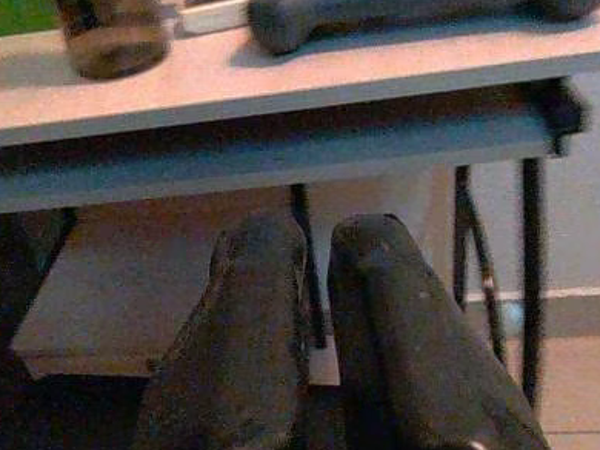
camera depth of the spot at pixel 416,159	398 mm.
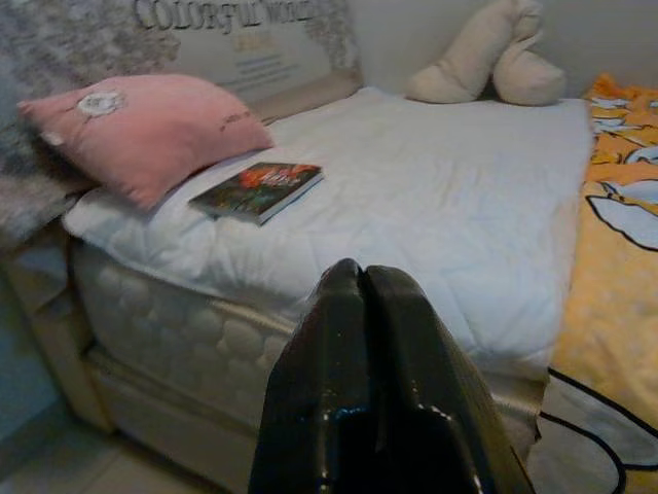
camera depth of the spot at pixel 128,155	644 mm.
